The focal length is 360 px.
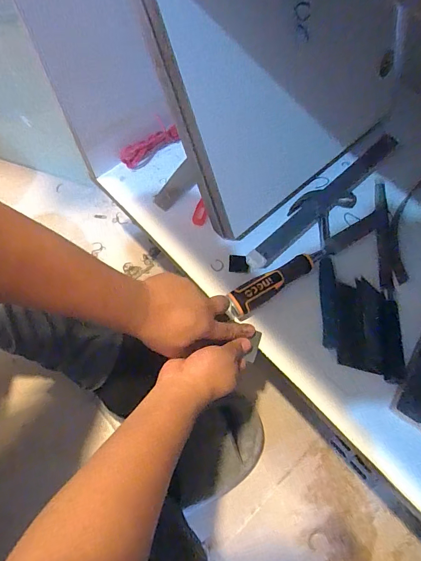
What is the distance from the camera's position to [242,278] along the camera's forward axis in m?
0.516

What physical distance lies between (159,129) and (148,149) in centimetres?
4.3

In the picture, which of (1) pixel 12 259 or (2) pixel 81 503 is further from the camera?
(1) pixel 12 259

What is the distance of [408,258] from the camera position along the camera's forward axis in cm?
52.6

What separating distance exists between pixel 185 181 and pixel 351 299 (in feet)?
1.006

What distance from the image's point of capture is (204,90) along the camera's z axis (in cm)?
43.2

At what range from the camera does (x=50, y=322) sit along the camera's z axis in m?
0.480

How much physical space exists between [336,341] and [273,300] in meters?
0.099

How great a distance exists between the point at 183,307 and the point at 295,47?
36.2cm

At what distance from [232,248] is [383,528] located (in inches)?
19.00

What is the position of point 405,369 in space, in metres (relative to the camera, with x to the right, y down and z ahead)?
(0.250, 0.115, 0.457)

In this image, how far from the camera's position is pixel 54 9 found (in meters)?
0.532

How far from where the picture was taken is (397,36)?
0.493 meters

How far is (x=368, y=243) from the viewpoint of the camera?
1.708 ft

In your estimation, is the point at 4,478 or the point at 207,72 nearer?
the point at 207,72

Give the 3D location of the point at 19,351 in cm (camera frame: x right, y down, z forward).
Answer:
(-25.7, 9.5, 48.0)

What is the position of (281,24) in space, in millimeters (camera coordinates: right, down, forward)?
(85, -307, 427)

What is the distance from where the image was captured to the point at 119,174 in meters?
0.583

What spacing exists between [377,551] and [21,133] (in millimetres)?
1008

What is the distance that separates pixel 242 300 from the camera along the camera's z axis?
1.570 ft

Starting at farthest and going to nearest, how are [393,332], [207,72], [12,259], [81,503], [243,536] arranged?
1. [243,536]
2. [393,332]
3. [207,72]
4. [12,259]
5. [81,503]

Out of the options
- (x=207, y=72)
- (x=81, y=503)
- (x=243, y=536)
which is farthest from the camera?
(x=243, y=536)

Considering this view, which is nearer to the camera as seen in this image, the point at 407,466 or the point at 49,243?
the point at 49,243
